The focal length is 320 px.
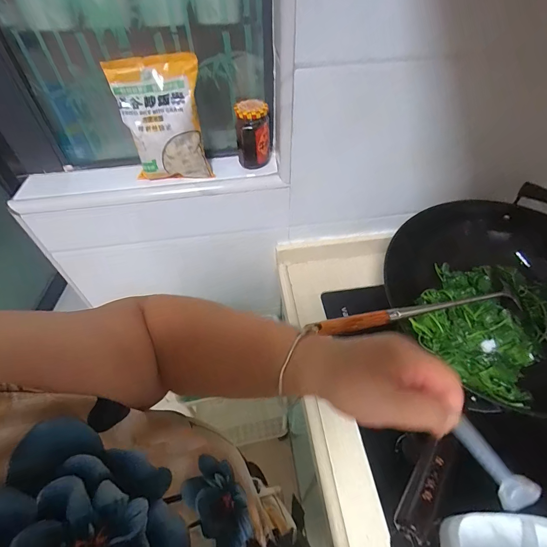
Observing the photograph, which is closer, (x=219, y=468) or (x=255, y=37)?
(x=219, y=468)

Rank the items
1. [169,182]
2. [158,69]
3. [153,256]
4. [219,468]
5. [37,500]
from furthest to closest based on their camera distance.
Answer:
[153,256] → [169,182] → [158,69] → [219,468] → [37,500]

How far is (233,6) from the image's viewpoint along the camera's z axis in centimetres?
54.7

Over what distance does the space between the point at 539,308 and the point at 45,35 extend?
36.40 inches

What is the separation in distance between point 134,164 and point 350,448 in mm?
656

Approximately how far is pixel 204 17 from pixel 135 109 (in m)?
0.20

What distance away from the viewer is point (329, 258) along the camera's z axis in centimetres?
76.6

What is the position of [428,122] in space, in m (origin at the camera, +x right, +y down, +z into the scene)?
(0.281, -0.274, 0.583)

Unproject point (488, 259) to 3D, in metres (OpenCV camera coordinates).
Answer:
(0.406, -0.026, 0.606)

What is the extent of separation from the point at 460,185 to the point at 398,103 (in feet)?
0.84

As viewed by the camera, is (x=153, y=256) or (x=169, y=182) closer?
(x=169, y=182)

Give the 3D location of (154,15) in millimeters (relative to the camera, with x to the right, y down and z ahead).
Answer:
(-194, -421, 524)

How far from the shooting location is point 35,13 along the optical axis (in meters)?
0.49

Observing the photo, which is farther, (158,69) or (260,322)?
(158,69)

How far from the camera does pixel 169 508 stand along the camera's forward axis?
0.695 feet

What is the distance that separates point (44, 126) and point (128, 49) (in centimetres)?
23.7

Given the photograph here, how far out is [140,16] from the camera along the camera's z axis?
0.52 metres

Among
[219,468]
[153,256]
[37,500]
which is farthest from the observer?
[153,256]

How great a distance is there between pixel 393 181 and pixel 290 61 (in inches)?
12.44

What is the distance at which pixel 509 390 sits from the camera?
18.23 inches

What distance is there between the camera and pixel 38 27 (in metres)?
0.51

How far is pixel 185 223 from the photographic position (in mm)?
659

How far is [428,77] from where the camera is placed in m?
0.52
